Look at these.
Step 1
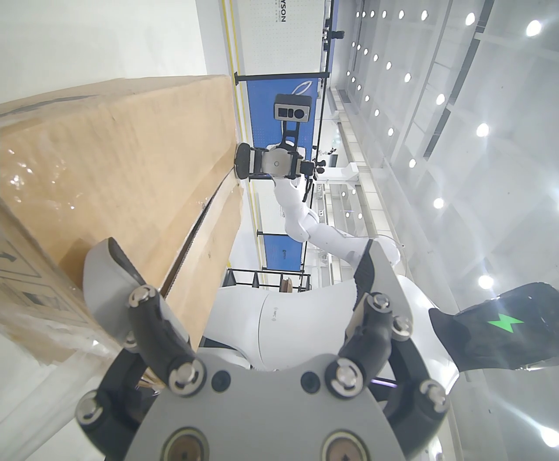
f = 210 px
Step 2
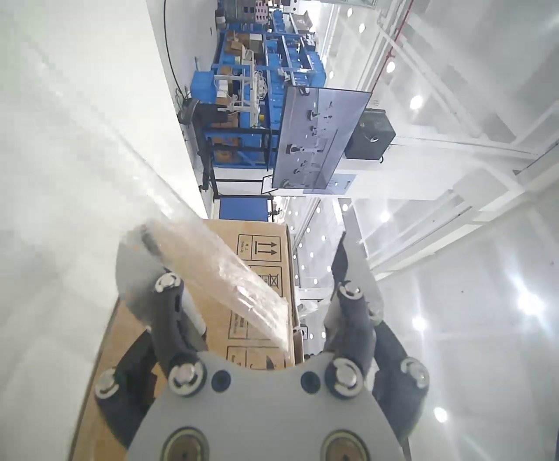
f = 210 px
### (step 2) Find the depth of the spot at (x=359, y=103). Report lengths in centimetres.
205.1 centimetres

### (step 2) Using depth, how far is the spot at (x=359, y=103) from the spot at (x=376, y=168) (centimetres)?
169.9 centimetres

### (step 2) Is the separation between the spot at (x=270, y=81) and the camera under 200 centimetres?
no

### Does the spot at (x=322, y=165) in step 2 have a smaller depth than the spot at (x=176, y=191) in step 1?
no

